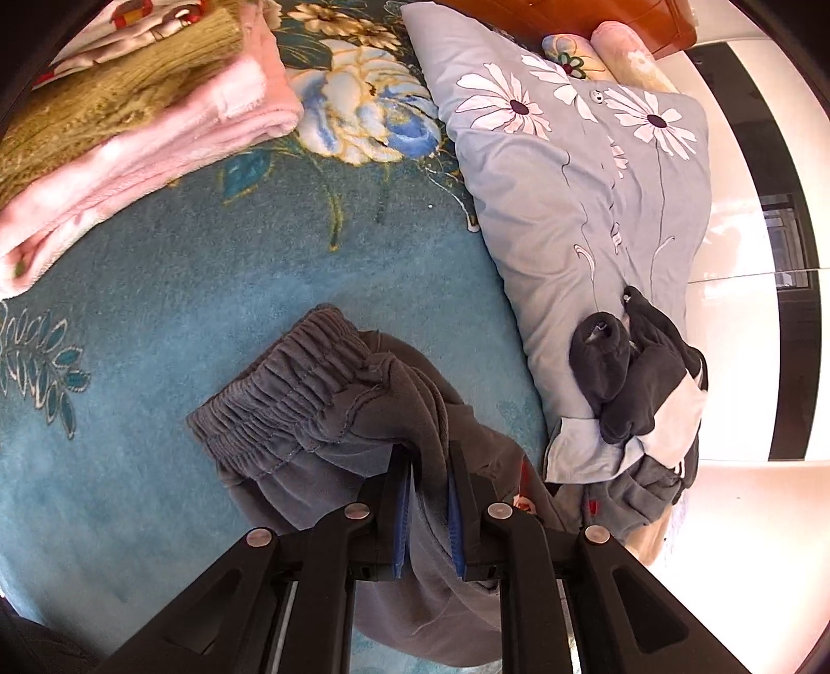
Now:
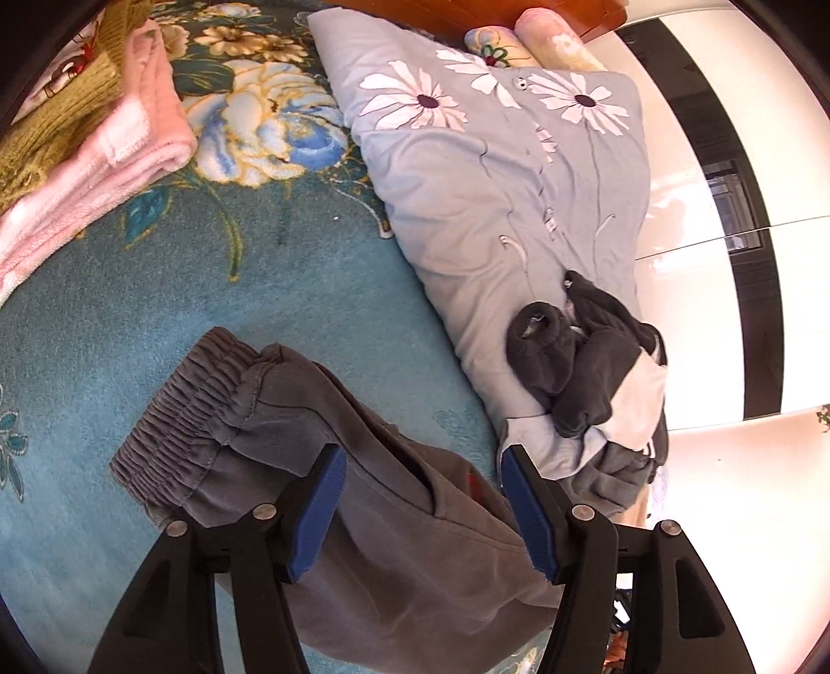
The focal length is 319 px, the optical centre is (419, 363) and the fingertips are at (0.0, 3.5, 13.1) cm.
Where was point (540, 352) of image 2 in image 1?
[600, 359]
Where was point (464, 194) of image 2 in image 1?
[547, 200]
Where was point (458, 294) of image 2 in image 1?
[536, 294]
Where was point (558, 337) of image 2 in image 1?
[618, 347]
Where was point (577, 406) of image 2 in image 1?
[625, 415]
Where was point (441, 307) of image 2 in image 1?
[517, 303]
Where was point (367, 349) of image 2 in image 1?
[448, 332]
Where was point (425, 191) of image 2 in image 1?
[515, 193]
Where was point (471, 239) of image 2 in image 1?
[552, 244]
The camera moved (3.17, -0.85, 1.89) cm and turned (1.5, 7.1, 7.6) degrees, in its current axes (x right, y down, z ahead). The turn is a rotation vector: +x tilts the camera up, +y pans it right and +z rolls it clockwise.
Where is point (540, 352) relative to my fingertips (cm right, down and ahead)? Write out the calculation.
Same point in image 1: (600, 359)
Lens distortion: too large to triangulate
Estimated depth ≈ 31.3 cm
Right of the camera ≈ 12.5 cm
Down from the camera ≈ -1.2 cm
From the fingertips = (right, down, depth) - fingertips = (12.5, -1.2, 31.3) - (0.0, 3.5, 13.1) = (12.5, -4.7, 18.2) cm
Between the fingers? no
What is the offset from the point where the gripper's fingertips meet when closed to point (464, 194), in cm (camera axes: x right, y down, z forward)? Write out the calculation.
Same point in image 1: (547, 200)
Lens distortion: too large to triangulate
Estimated depth ≈ 28.4 cm
Right of the camera ≈ 4.5 cm
Down from the camera ≈ -17.0 cm
From the fingertips = (right, down, depth) - fingertips = (4.5, -17.0, 28.4) - (0.0, 3.5, 13.1) = (4.5, -20.5, 15.3) cm
Between the fingers? no
